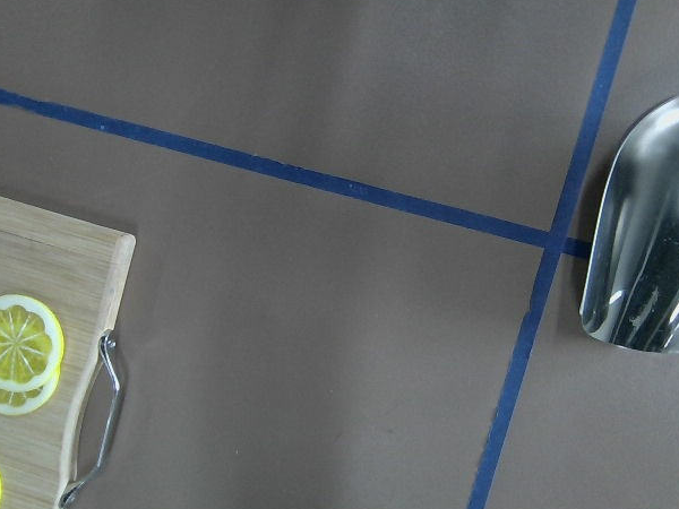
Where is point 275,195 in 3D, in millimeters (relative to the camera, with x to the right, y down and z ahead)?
(-40, -37, 325)

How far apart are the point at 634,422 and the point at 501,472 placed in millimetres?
84

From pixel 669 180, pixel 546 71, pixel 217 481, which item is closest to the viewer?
pixel 669 180

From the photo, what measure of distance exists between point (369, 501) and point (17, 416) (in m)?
0.227

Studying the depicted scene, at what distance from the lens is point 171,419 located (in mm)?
336

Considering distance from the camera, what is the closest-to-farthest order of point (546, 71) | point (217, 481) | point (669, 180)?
point (669, 180) < point (546, 71) < point (217, 481)

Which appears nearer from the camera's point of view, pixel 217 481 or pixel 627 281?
pixel 627 281

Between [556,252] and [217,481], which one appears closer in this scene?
[556,252]

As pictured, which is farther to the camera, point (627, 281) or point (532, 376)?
point (532, 376)

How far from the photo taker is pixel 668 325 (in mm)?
295

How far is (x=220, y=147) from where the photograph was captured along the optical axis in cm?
32.6

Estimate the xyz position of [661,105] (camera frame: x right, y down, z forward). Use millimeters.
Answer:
(170, -79, 277)

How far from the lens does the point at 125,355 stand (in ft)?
1.104

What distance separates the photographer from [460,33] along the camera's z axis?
1.025 ft

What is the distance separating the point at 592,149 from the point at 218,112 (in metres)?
0.226

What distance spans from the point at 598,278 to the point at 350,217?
0.484 ft

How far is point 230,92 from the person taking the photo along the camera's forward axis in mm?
324

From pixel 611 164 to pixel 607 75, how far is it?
2.22 inches

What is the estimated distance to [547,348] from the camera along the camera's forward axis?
31.7 cm

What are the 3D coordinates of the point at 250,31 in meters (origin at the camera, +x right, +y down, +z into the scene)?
(-0.055, -0.138, 0.322)

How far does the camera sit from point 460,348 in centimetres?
32.1

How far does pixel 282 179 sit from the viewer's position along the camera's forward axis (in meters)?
0.324

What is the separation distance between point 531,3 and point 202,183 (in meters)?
0.225
